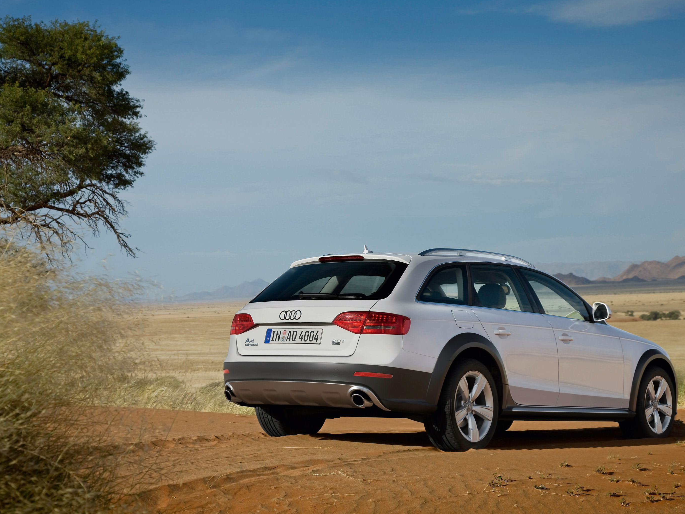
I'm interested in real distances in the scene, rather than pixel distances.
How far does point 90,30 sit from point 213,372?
11465 millimetres

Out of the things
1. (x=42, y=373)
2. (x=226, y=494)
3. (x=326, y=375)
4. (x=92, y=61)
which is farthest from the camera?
(x=92, y=61)

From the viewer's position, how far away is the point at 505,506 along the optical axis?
5.11 m

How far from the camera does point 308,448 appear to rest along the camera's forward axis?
282 inches

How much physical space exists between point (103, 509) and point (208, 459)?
2868mm

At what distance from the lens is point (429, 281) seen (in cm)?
700

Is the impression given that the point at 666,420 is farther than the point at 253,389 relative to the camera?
Yes

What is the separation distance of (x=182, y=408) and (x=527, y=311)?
708 cm

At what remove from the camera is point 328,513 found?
16.0 feet

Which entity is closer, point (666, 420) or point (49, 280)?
point (49, 280)

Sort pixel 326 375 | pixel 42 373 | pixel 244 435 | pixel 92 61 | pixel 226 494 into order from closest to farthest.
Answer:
pixel 42 373
pixel 226 494
pixel 326 375
pixel 244 435
pixel 92 61

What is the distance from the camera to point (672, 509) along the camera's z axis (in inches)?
203

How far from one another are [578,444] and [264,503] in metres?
4.52

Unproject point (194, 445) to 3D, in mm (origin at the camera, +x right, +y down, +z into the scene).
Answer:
(-1470, 1875, 7593)

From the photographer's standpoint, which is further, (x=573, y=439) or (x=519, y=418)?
(x=573, y=439)

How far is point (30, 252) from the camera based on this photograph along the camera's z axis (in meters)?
4.50

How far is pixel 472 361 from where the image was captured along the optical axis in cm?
694

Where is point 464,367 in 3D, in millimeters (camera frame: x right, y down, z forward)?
(1104, 992, 6856)

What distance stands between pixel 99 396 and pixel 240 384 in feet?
9.71

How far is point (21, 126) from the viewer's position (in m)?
21.1

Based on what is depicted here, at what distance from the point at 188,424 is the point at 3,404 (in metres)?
7.01

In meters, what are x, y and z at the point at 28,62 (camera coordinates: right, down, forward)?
(-9.31, -5.74, 22.68)

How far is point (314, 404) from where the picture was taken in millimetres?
6656
